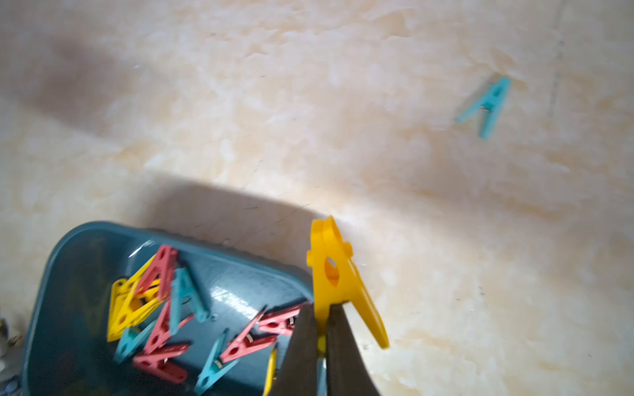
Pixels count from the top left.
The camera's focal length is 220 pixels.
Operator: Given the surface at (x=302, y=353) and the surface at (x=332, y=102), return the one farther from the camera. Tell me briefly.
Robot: Probably the surface at (x=332, y=102).
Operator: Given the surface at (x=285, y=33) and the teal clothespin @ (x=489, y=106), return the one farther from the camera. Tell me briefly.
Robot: Probably the surface at (x=285, y=33).
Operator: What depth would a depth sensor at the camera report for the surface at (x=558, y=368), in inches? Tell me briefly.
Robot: Close to 7.8 in.
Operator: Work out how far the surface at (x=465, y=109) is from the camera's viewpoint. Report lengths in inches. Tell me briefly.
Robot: Looks like 8.8 in.
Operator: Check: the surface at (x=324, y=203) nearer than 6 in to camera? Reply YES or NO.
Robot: NO.
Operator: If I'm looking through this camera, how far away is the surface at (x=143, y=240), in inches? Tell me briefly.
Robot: Estimated at 9.6 in.
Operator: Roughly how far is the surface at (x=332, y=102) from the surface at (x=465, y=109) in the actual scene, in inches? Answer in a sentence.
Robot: That's roughly 5.3 in.
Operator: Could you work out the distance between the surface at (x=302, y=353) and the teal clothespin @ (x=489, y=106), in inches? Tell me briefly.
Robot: About 10.1 in.
